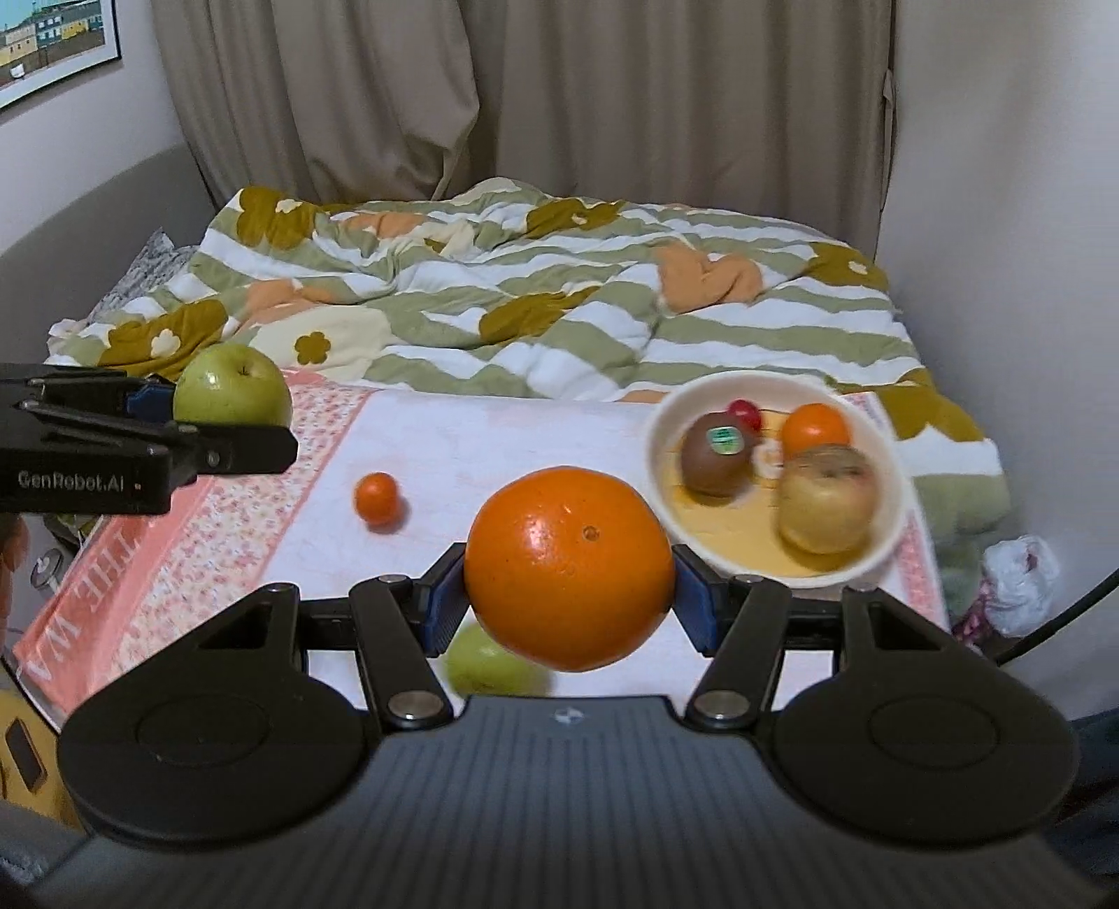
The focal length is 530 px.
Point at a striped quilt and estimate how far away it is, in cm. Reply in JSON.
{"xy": [532, 315], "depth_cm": 84.2}
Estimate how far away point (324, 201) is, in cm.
137.2
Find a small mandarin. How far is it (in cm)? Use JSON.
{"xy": [376, 498], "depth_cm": 34.3}
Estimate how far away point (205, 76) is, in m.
1.071
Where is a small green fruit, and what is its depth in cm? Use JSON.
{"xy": [487, 665], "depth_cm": 24.1}
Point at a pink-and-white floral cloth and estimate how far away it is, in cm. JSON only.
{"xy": [490, 448], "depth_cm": 41.2}
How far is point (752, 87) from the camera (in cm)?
108.9
